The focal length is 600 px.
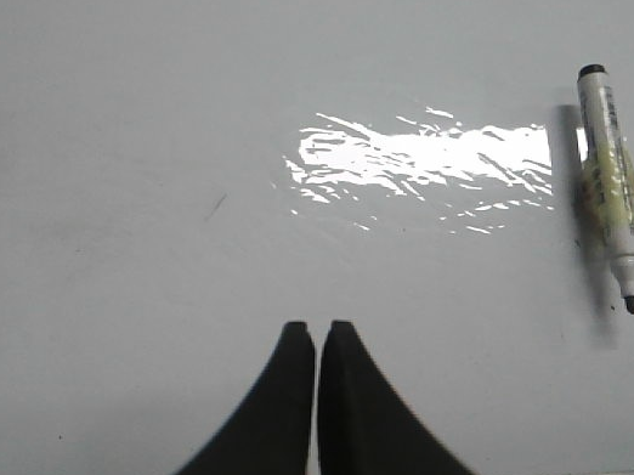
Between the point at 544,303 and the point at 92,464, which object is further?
the point at 544,303

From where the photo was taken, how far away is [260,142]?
310 millimetres

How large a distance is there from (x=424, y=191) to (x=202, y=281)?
120mm

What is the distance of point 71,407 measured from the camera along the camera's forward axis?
258mm

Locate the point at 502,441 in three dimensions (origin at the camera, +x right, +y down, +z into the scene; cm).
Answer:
(7.9, 8.6, 26.3)

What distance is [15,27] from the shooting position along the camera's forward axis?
325 mm

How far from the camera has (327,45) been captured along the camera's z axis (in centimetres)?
33.5

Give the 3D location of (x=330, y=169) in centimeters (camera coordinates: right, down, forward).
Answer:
(0.7, -3.5, 30.7)

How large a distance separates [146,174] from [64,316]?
0.076 metres

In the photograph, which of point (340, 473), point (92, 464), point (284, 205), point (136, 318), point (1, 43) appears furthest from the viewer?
point (1, 43)

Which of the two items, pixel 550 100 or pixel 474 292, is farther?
pixel 550 100

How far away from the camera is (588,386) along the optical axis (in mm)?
274

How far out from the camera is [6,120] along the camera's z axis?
0.999 ft

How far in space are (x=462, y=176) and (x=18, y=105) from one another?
0.232m

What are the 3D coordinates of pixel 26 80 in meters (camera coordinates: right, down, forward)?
(-0.153, -0.083, 0.314)

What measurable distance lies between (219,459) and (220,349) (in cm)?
20.2

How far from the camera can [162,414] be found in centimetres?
25.9

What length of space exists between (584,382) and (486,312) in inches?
1.99

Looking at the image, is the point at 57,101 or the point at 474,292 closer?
the point at 474,292

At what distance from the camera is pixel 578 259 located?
29.7 cm

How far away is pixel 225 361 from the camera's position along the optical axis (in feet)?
0.881

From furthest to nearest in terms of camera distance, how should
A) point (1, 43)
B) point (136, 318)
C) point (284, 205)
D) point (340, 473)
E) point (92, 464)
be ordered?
point (1, 43)
point (284, 205)
point (136, 318)
point (92, 464)
point (340, 473)

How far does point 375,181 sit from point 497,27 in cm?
12.9
